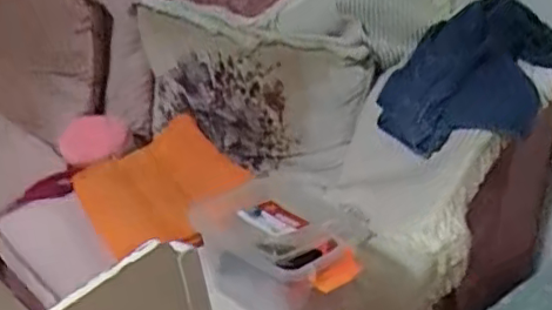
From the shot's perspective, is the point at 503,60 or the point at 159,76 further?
the point at 159,76

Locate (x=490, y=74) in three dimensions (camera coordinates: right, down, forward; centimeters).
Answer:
(41.4, -15.4, 138.4)

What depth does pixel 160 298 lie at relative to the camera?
0.710 meters

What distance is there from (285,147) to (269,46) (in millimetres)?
264

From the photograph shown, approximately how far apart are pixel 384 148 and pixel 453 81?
19.9 cm

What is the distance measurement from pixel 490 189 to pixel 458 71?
9.45 inches

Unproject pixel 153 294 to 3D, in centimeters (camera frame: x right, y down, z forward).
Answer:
(-13.2, 15.0, 70.0)

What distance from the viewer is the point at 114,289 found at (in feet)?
2.135

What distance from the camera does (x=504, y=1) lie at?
1395 mm

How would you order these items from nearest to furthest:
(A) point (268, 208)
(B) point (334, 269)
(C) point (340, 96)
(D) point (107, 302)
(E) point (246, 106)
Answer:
(D) point (107, 302), (B) point (334, 269), (A) point (268, 208), (C) point (340, 96), (E) point (246, 106)

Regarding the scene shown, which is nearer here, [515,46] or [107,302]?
[107,302]

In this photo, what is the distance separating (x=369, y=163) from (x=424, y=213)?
0.198m

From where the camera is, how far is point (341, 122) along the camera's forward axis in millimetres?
1549

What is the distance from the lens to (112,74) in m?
1.933

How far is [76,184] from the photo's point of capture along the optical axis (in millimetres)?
1865

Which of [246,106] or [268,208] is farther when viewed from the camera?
[246,106]

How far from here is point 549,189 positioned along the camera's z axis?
60.34 inches

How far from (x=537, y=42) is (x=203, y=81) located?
0.741 m

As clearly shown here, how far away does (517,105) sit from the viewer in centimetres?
135.5

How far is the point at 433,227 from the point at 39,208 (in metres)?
1.057

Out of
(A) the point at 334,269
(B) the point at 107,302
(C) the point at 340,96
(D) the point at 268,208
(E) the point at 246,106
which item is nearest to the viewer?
(B) the point at 107,302

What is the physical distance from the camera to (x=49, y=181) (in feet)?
6.194

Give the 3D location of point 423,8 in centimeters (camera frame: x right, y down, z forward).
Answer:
(31.4, -31.5, 153.1)
